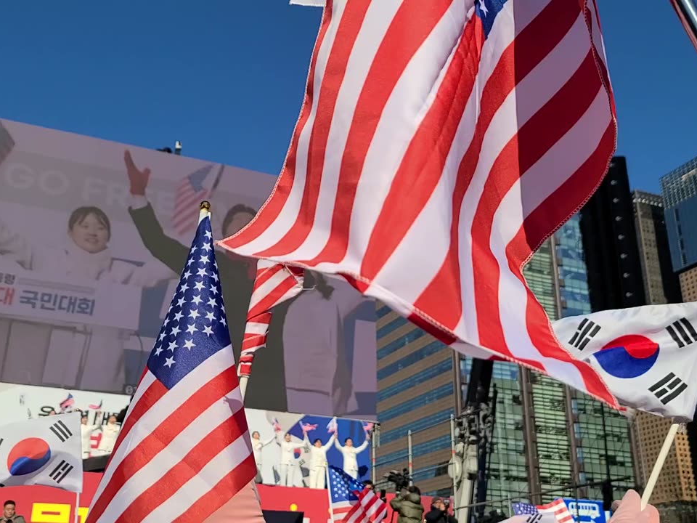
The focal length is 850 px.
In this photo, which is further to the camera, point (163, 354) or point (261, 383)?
point (261, 383)

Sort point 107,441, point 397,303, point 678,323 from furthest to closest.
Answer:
point 107,441 → point 678,323 → point 397,303

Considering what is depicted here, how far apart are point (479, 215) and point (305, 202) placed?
29.8 inches

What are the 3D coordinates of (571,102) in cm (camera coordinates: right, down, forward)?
(103, -74, 396)

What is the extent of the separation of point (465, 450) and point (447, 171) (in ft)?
34.3

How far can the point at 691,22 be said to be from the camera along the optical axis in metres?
3.11

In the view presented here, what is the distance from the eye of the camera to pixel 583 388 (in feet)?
9.05

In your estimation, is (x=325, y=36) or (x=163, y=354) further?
(x=163, y=354)

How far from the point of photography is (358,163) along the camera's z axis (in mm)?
3419

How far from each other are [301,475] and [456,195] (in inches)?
881

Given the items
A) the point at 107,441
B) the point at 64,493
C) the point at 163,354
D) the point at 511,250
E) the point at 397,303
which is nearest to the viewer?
the point at 397,303

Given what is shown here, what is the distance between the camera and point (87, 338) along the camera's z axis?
2424 cm

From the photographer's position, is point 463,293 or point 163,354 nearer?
point 463,293

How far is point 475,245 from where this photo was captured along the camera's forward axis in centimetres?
357

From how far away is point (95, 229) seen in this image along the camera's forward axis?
25.2m

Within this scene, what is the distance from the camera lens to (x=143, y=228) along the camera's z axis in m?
25.9

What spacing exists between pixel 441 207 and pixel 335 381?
2386 centimetres

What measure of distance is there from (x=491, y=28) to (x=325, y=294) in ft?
79.6

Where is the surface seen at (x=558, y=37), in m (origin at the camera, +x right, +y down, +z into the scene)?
(0.97, -1.04, 3.96)

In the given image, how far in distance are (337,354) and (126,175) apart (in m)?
8.78

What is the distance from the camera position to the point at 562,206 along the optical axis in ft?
12.7

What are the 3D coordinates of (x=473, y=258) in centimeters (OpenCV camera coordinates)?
(52, -1, 350)

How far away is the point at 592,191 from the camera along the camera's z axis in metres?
3.88
